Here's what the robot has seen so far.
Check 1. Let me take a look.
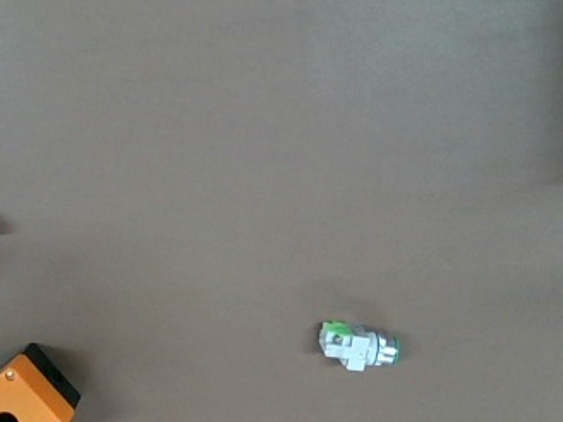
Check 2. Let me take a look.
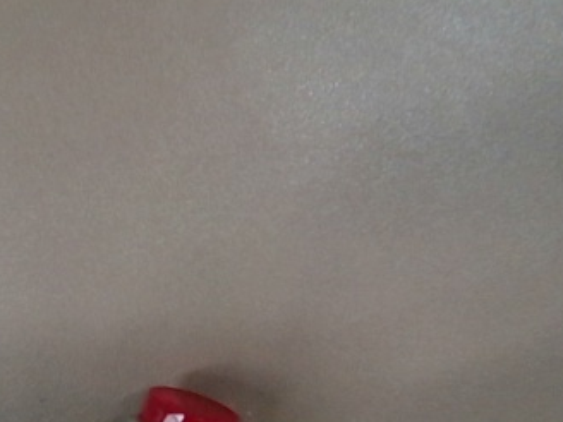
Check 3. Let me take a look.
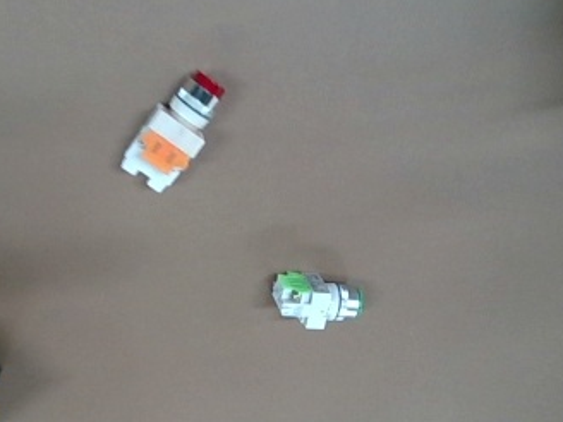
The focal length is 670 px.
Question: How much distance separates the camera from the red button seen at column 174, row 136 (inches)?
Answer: 17.2

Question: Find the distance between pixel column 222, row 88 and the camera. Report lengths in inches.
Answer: 18.0

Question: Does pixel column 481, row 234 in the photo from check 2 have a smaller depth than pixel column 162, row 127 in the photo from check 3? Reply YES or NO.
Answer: YES

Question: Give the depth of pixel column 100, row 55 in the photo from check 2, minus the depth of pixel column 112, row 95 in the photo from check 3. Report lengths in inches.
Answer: -11.1

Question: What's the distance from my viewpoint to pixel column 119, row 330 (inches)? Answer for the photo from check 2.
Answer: 6.3

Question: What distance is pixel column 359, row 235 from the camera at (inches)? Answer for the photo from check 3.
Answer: 20.2

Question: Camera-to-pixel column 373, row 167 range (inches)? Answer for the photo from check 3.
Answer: 19.6

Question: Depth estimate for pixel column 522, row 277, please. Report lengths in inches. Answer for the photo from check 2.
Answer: 6.6

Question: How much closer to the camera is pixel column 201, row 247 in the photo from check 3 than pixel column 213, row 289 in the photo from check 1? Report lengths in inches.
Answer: 3.3

